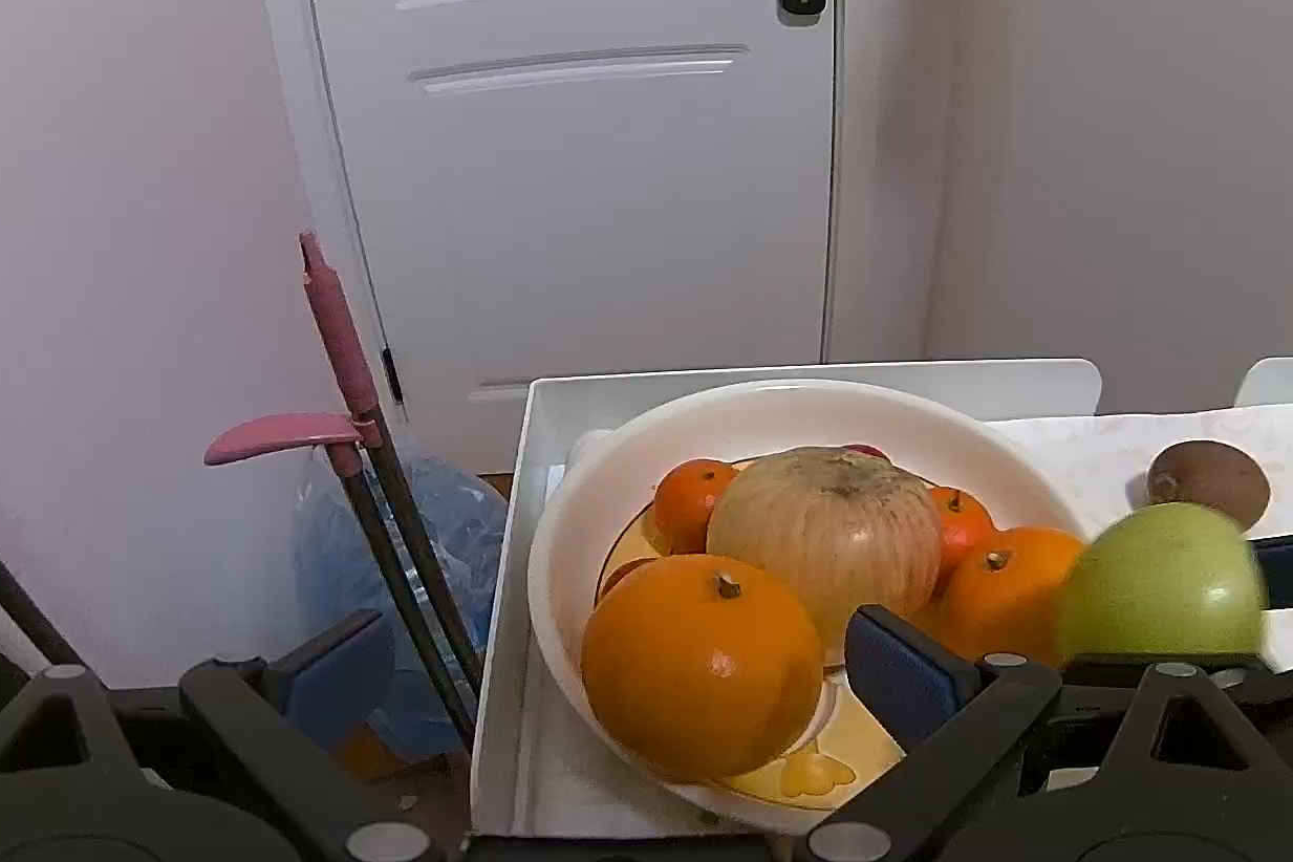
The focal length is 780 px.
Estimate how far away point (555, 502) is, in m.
0.268
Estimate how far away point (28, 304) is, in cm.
51.4
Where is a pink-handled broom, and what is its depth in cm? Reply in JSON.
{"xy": [338, 344], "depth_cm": 41.6}
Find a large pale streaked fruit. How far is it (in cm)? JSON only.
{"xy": [825, 538], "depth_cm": 21.2}
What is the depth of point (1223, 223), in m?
0.499
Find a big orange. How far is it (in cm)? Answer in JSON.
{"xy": [699, 664], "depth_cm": 18.1}
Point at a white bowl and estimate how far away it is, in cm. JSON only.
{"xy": [841, 402], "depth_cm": 31.7}
